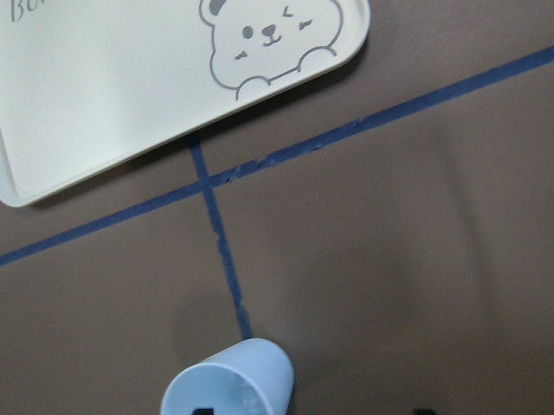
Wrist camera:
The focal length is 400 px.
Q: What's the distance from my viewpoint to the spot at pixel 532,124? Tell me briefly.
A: Around 0.266 m.
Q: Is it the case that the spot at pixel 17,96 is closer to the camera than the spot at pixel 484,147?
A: no
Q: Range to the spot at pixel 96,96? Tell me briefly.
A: Somewhere near 0.367 m.
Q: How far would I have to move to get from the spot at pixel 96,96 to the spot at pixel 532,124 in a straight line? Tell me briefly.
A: roughly 0.354 m
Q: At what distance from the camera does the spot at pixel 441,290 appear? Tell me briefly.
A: 0.283 m or so.
